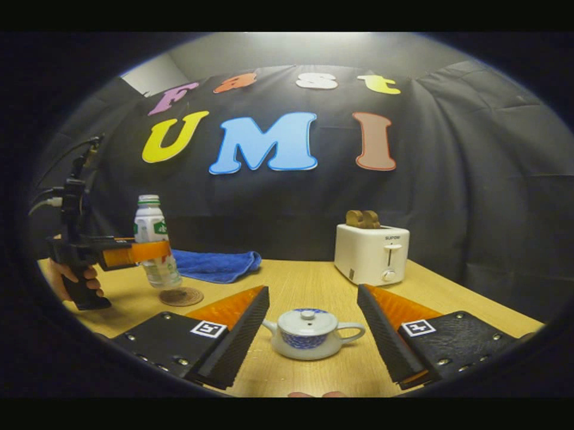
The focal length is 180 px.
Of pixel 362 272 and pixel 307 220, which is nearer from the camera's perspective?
pixel 362 272

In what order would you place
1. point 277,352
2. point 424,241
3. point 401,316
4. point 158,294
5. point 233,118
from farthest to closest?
point 233,118 → point 424,241 → point 158,294 → point 277,352 → point 401,316

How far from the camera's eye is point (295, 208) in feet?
1.884

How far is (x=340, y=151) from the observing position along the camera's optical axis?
55.3 centimetres

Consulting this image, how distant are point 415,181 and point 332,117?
405 mm

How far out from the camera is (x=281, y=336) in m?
0.156

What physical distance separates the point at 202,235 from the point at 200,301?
0.366m

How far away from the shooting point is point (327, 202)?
566mm

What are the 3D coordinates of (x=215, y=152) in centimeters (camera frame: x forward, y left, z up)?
(57.6, 26.0, 25.9)

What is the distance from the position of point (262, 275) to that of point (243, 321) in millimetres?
395

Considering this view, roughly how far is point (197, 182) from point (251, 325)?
61.6 centimetres

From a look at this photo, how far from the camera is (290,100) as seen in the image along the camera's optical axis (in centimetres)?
56.5

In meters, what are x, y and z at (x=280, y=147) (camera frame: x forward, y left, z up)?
(0.565, 0.027, 0.255)

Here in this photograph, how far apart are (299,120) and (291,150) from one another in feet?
0.478

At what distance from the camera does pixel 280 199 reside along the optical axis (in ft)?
1.886

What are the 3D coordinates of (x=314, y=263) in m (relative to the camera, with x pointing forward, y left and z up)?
(0.578, -0.091, -0.180)

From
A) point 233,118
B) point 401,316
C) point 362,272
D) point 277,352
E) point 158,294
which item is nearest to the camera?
point 401,316

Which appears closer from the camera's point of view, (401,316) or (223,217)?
(401,316)

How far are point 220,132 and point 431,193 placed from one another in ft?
2.656

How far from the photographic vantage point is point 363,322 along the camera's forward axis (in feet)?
0.731

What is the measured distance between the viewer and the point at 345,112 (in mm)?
547

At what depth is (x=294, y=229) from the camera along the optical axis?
580 mm

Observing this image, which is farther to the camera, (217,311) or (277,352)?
(277,352)
